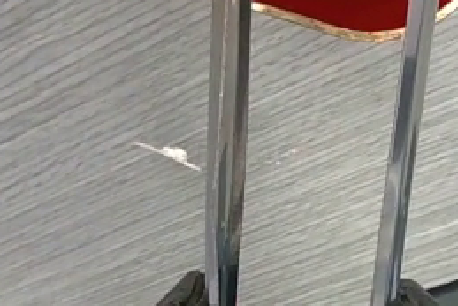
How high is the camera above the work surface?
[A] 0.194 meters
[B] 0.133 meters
[A]
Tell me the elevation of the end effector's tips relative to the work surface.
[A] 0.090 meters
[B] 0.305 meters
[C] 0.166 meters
[A]
